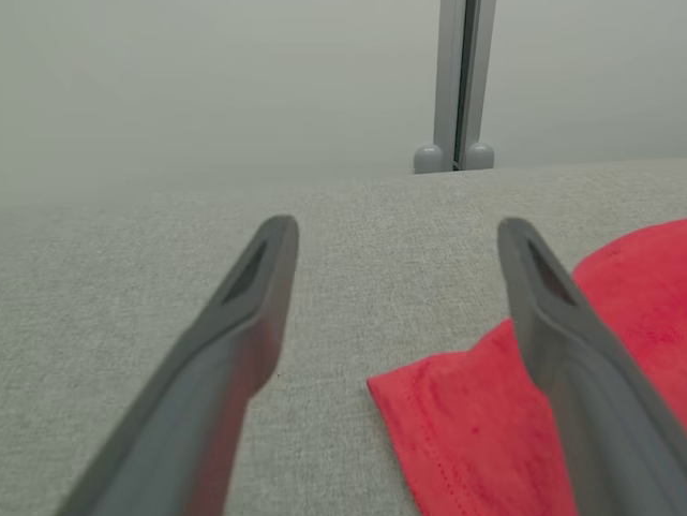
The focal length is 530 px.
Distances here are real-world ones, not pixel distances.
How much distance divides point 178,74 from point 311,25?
16.8 cm

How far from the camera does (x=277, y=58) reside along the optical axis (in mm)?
614

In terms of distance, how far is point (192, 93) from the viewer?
641mm

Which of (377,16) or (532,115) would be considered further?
(532,115)

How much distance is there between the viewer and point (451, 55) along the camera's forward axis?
24.11 inches

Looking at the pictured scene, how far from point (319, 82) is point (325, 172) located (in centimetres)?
12.7

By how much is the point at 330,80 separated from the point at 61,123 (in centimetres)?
32.9

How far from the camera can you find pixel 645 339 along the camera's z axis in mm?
181

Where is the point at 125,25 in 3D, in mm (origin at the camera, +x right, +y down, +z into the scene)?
(-242, -259, 589)

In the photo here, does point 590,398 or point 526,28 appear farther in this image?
point 526,28

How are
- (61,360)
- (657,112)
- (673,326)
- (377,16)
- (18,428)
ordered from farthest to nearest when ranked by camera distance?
(657,112)
(377,16)
(61,360)
(18,428)
(673,326)

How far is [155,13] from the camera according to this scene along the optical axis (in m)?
0.582

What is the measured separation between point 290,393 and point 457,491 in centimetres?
7.9

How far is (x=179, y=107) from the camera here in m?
0.652

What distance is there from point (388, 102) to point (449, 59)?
9.3 centimetres

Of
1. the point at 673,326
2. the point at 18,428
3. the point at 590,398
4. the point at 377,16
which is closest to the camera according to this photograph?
the point at 590,398

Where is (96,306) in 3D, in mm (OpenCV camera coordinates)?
(-124, 24, 289)

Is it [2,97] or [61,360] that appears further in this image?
[2,97]

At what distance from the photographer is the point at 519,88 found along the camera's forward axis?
0.635 meters

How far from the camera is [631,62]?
61.2 cm

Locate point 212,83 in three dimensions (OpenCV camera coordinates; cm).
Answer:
(-15.6, -21.0, 63.2)

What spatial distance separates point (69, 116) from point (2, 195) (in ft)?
0.511

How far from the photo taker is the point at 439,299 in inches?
10.38
